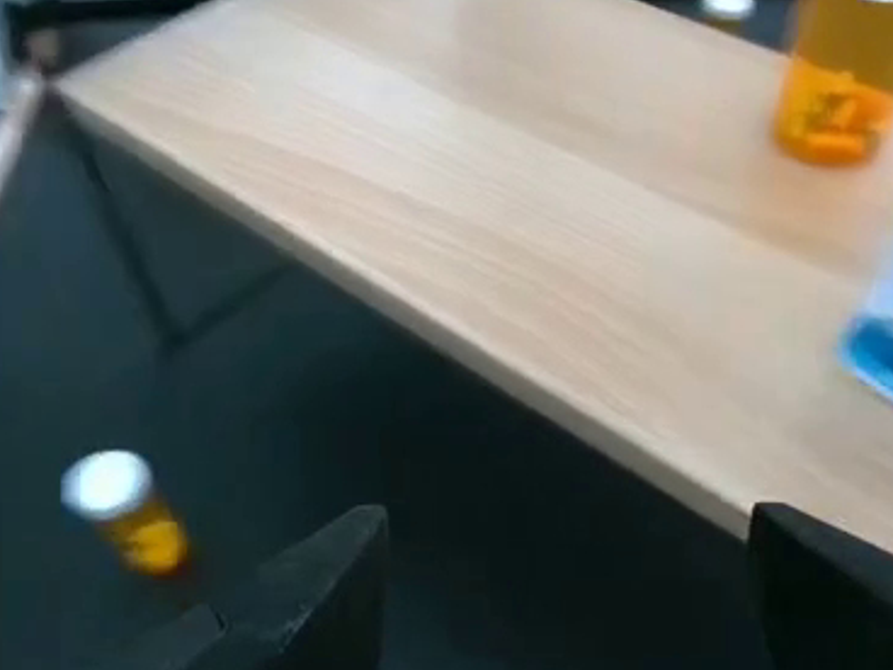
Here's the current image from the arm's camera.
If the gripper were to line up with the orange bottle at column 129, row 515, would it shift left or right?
left
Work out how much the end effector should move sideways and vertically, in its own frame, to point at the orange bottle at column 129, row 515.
14.8 centimeters left; 9.0 centimeters down
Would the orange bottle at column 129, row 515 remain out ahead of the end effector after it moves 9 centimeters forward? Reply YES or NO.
YES
